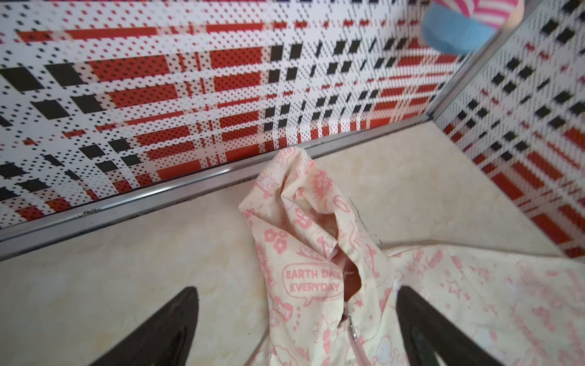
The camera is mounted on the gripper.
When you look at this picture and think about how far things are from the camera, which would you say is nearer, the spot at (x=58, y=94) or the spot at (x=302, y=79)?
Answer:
The spot at (x=58, y=94)
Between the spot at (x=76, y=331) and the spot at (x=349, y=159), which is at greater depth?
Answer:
The spot at (x=349, y=159)
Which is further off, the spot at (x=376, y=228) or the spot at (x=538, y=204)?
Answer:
The spot at (x=538, y=204)
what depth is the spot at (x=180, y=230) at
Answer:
12.0 inches
